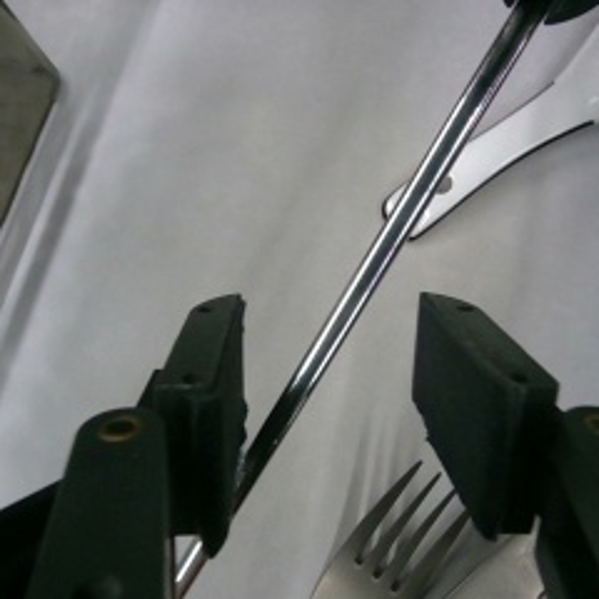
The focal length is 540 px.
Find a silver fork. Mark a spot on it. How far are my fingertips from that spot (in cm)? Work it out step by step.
Where the fingertips would meet: pixel (332, 336), depth ≈ 11.4 cm
Silver fork: pixel (358, 577), depth ≈ 15.3 cm
Forward = object depth - fingertip depth = 15.3 - 11.4 = 3.9 cm
Right of the fingertips ≈ 1.1 cm
Down from the fingertips ≈ 7.1 cm
Total distance = √(forward² + right² + down²) = √(3.9² + 1.1² + 7.1²) = 8.2 cm
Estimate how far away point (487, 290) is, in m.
0.17
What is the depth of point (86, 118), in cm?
21.1
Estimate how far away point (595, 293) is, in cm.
16.5
